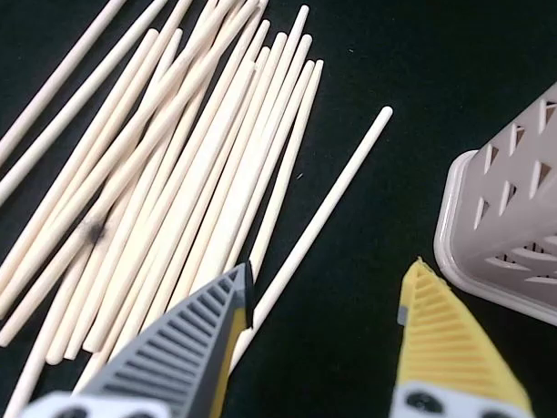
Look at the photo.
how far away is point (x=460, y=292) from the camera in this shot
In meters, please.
About 0.182 m from the camera.
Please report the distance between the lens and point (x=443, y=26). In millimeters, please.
I'd estimate 233 mm.
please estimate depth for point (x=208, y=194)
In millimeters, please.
The depth is 181 mm.
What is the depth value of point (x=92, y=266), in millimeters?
Depth: 165 mm.
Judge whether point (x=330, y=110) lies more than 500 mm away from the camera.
nope
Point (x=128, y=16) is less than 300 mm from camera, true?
yep
